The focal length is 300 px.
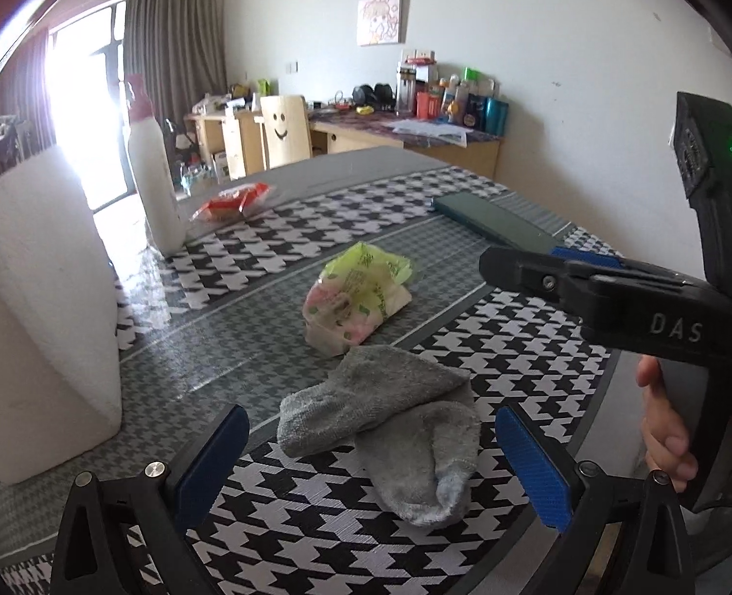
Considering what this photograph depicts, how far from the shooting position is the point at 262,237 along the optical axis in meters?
0.278

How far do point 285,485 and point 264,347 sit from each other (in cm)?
8.8

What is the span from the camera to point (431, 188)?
39.0 centimetres

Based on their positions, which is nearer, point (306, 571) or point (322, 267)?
point (306, 571)

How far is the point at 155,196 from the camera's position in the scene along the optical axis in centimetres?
22.1

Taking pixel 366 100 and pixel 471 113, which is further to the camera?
pixel 366 100

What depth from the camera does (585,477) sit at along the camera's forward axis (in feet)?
0.173

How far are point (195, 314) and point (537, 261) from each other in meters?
0.218

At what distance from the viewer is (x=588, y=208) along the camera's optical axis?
2.660 ft

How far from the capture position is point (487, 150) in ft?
2.953

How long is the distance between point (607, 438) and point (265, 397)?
213mm

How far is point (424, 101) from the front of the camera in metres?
0.962

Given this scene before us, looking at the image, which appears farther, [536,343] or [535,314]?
[535,314]

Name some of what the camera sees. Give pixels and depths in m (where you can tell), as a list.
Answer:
- white foam box [39,311]
- grey sock [393,423]: 0.135 m

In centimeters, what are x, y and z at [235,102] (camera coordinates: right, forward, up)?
(-78.9, 140.4, 119.6)

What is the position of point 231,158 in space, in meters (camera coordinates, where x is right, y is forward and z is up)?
(-0.882, 1.676, 0.928)

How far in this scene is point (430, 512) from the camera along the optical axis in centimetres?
10.1

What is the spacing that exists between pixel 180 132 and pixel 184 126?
9.2 centimetres
